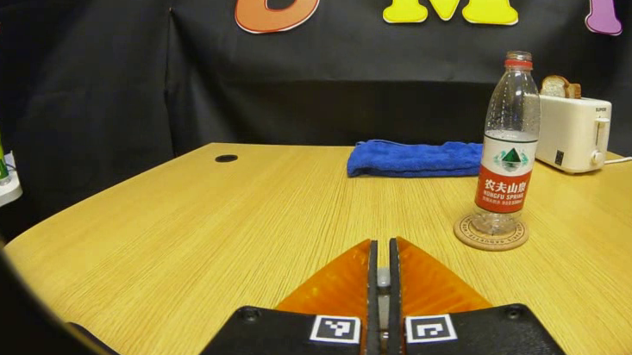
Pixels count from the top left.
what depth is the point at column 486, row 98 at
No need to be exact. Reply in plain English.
Its depth is about 516 millimeters.

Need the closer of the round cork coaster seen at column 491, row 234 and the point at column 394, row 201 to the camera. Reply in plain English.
I'd say the round cork coaster seen at column 491, row 234.

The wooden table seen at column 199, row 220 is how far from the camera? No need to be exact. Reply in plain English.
Roughly 337 millimeters from the viewpoint.

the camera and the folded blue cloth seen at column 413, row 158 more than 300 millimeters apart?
yep

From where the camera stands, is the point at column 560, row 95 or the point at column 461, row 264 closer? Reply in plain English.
It's the point at column 461, row 264.

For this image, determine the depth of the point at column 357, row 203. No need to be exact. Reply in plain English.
I'd say 377 millimeters.

